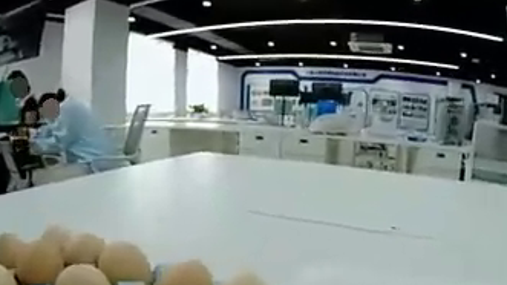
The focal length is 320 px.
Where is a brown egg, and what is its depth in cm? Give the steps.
Position in the image: (121, 259)
Opposite edges: (98, 263), (149, 263)
Size in pixels = 149 - 98 = 51 px
Real size: about 3.6 cm
Distance from the camera = focal length * real size / size in pixels = 320 * 3.6 / 51 = 22.6 cm
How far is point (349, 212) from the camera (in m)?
0.491
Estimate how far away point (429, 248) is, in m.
0.315
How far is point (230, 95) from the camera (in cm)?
489.6
